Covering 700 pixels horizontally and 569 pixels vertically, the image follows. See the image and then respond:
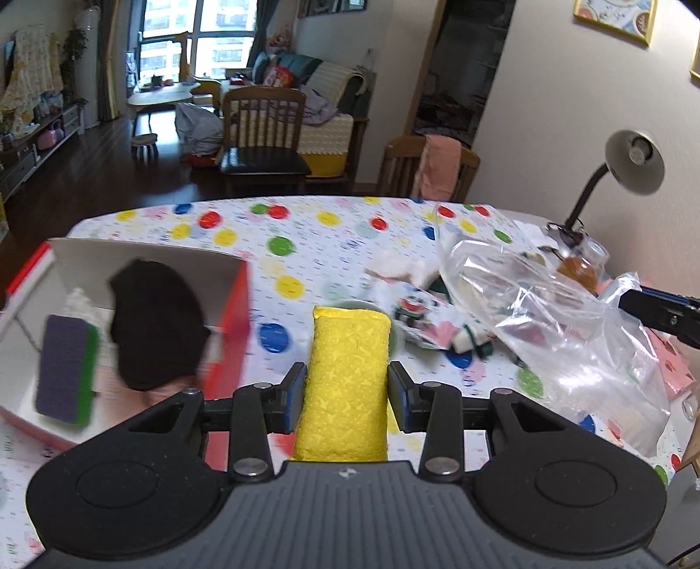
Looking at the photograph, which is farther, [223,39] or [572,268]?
[223,39]

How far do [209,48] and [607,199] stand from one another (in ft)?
15.65

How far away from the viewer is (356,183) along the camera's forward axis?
2198 mm

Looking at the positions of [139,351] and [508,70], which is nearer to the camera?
[139,351]

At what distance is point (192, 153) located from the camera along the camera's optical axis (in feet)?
7.00

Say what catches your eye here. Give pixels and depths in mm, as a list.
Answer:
- printed cloth (420, 307): 395 mm
- yellow sponge (350, 346): 139 mm

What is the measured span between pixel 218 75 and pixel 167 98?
1671 mm

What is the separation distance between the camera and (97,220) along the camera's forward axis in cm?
47.8

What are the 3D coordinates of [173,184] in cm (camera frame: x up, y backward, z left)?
(78.2, -205.0, 125.1)

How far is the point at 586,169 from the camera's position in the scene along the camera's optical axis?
0.74 meters

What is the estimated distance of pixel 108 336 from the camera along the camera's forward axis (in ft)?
0.94

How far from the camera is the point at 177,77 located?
3180 millimetres

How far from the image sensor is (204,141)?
2050mm

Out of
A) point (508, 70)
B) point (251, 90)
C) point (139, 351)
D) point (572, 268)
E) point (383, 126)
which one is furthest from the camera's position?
point (383, 126)

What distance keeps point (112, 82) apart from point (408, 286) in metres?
4.80

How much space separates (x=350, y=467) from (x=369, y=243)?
510 mm

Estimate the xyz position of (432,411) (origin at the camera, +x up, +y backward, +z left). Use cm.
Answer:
(-3.4, -8.7, -2.5)

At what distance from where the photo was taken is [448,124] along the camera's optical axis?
3.07 m
